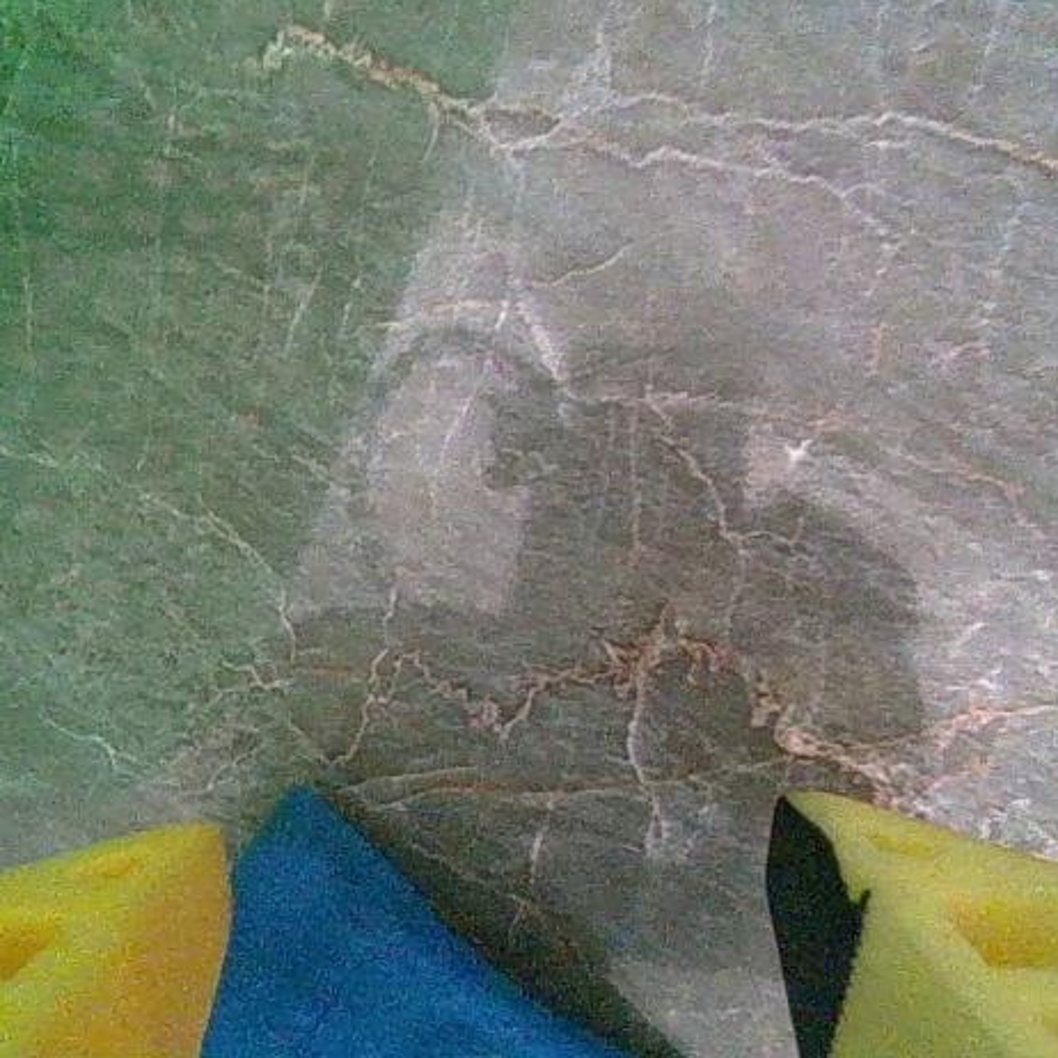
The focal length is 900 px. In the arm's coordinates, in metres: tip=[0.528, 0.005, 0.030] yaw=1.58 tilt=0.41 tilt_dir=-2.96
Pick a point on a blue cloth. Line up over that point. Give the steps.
Blue cloth: at (344, 967)
Where the gripper would land: (503, 803)
Gap right in the image: about -0.016 m
Gap up in the image: about -0.016 m
Image right, in the arm's axes = (cos(yaw), sin(yaw)) = (cos(1.58), sin(1.58)) = (-0.009, 1.000)
Image up, in the arm's axes = (-sin(yaw), cos(yaw)) = (-1.000, -0.009)
Move = gap right * image right + gap up * image up = -0.016 * (-0.009, 1.000) + (-0.016) * (-1.000, -0.009) = (0.016, -0.016) m
Target = tip + move = (0.528, 0.005) + (0.016, -0.016) = (0.544, -0.011) m
Length of the move = sqrt(0.016^2 + (-0.016)^2) = 0.023 m
Already lined up (within 0.02 m)? 0.023 >= 0.02, so no
